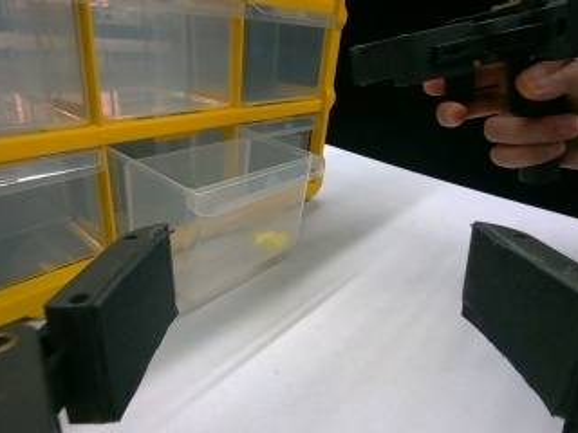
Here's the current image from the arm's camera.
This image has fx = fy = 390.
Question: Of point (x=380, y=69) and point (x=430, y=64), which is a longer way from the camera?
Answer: Point (x=380, y=69).

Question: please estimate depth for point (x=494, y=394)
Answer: 24.5 cm.

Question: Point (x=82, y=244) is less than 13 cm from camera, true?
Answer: No.

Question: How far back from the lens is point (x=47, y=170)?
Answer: 23.1 cm.

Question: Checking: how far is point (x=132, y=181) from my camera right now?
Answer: 25.6 cm.

